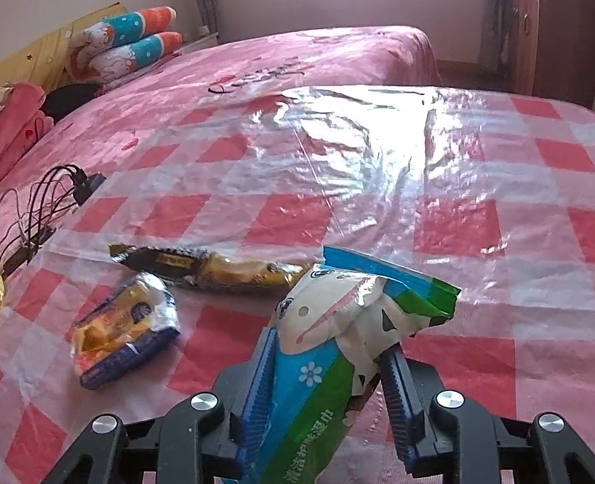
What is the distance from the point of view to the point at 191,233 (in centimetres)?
25.6

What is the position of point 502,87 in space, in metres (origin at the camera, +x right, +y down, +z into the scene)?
(1.281, -1.010, 1.740)

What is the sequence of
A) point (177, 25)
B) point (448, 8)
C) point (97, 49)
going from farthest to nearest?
point (177, 25) > point (448, 8) > point (97, 49)

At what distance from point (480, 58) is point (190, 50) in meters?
2.11

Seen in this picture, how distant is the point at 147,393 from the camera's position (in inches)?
6.31

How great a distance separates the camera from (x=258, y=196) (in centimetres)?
27.2

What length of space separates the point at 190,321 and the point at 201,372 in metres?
0.04

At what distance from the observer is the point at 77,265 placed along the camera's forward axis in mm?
265

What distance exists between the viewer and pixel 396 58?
934 millimetres

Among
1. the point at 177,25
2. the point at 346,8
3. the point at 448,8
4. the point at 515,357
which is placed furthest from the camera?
the point at 177,25

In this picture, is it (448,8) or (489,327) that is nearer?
(489,327)

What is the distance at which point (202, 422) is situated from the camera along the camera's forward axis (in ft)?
0.23

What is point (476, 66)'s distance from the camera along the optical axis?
6.431ft

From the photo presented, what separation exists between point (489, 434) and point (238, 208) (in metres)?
0.23

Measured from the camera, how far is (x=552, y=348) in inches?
4.96

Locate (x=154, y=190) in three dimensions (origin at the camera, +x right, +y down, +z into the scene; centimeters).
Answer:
(-14.6, -5.3, 32.5)

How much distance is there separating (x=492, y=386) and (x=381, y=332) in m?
0.08

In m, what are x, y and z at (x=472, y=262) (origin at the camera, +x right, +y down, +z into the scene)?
(0.100, 0.011, 0.177)

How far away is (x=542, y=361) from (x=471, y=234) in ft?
0.30

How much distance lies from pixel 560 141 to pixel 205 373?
1.164 ft

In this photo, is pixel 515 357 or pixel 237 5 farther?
pixel 237 5

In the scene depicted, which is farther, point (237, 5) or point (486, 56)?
point (237, 5)

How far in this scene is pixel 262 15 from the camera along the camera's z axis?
2385mm
